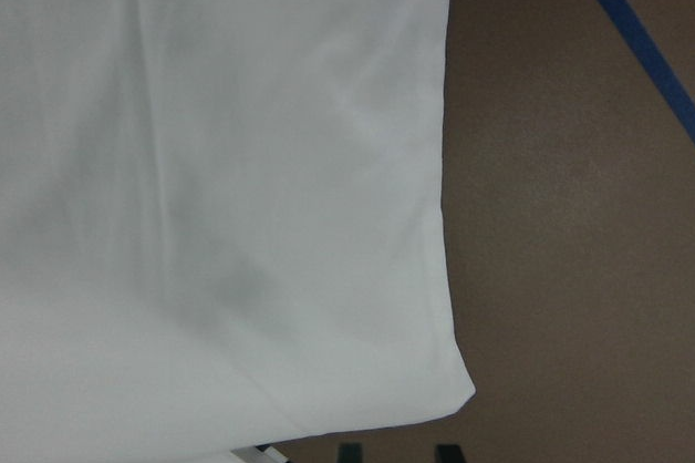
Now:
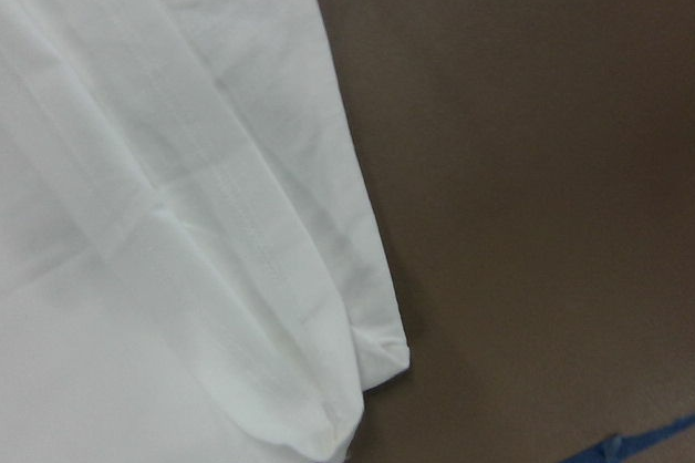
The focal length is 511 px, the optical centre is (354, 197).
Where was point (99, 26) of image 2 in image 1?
out of view
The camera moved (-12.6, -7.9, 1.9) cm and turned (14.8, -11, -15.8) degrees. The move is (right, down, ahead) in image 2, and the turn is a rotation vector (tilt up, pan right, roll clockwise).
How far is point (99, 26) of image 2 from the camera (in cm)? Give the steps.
Same point in image 1: out of view, so can't triangulate
Estimated depth ≈ 22.6 cm
